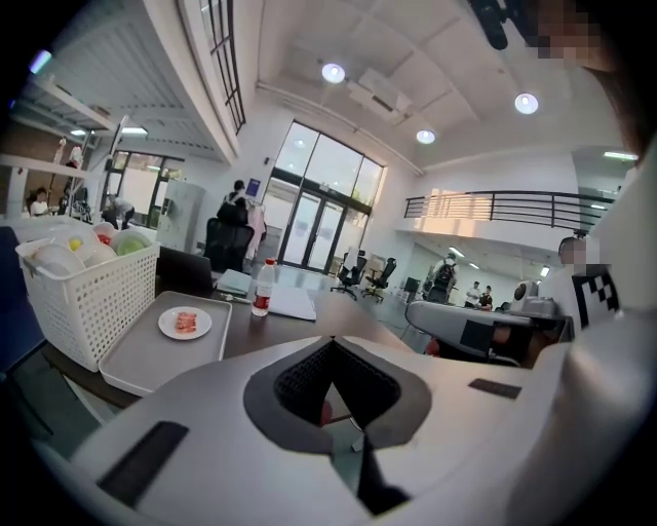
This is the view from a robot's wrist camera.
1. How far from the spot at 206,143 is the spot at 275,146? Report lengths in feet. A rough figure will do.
About 6 ft
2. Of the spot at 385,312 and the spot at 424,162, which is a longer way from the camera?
The spot at 424,162
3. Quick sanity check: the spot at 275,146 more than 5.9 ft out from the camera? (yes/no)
Yes
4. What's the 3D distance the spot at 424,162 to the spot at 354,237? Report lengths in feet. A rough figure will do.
About 13 ft
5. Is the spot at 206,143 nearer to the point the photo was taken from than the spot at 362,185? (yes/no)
Yes
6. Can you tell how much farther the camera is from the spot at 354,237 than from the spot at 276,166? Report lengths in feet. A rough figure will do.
About 4 ft
